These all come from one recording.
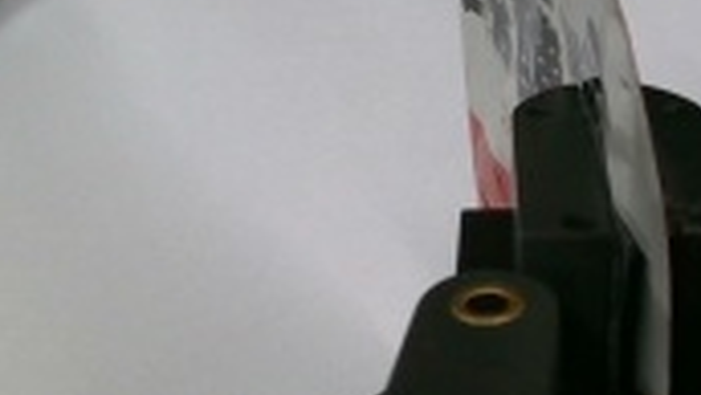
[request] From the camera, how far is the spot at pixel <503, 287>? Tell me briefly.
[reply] 0.072 meters from the camera.
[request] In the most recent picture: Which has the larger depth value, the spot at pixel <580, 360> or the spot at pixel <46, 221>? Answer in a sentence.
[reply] The more distant is the spot at pixel <46, 221>.
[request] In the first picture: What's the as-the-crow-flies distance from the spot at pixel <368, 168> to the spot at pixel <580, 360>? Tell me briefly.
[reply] 0.284 meters or so.
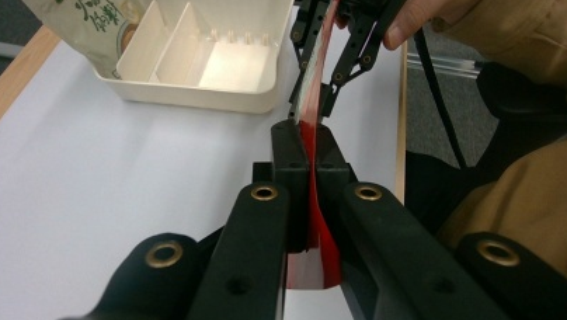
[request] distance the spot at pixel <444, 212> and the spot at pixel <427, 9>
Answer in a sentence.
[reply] It comes to 0.289 meters.
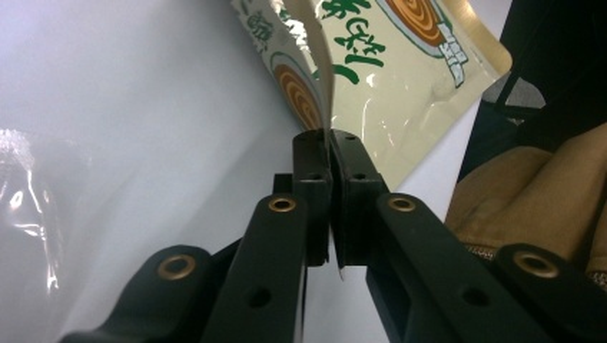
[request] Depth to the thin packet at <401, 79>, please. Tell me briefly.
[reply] Somewhere near 0.134 meters.
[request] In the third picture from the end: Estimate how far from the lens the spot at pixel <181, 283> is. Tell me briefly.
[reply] 0.341 meters from the camera.
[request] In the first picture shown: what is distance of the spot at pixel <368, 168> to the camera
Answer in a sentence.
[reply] I'd estimate 0.360 meters.
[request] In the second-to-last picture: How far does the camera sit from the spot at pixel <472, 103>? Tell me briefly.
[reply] Roughly 1.186 meters from the viewpoint.
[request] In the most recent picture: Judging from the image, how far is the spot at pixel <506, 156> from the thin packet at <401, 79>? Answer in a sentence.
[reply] The distance is about 0.199 meters.
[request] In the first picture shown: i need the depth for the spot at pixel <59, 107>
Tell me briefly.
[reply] About 0.409 meters.
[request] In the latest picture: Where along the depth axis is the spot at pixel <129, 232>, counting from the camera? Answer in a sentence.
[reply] The depth is 0.085 meters.
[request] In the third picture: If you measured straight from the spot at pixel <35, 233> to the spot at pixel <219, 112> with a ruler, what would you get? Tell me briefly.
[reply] Straight line: 0.060 meters.
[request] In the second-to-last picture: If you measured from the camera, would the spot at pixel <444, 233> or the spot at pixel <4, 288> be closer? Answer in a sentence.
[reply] That's the spot at pixel <4, 288>.
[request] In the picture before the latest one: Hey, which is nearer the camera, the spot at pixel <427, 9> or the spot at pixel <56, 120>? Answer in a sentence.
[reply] I'd say the spot at pixel <427, 9>.
